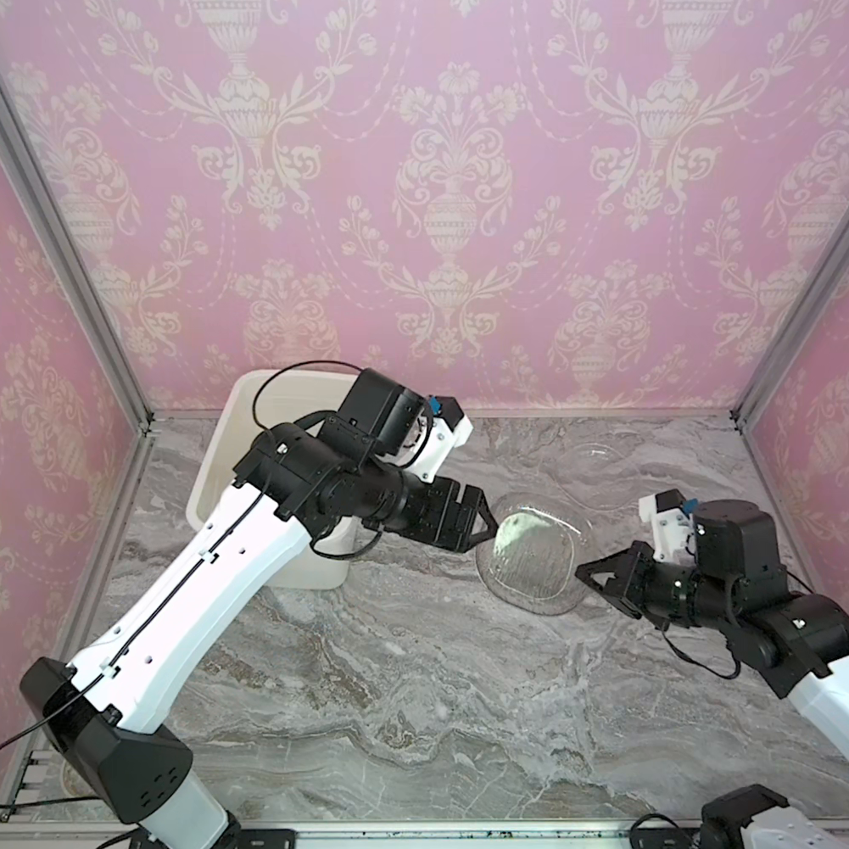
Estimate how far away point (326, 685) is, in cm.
89.8
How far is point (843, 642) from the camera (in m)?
0.509
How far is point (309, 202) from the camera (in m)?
0.943
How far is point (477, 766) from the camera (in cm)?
83.0
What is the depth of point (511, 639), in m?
0.943
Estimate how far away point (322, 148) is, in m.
0.881
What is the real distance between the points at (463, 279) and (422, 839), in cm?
82.4
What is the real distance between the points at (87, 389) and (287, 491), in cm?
81.4
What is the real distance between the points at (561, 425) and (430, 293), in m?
0.371
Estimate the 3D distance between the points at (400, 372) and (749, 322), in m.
0.627
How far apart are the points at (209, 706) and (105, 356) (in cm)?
64.1
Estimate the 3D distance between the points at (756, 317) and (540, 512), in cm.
64.4
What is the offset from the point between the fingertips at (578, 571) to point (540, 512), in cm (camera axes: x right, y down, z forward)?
-4.1, -6.9, 2.3
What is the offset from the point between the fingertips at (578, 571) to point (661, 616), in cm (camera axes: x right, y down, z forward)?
6.1, 3.2, -9.7
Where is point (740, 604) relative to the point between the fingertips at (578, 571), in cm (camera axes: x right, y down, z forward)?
9.2, -0.1, -19.5
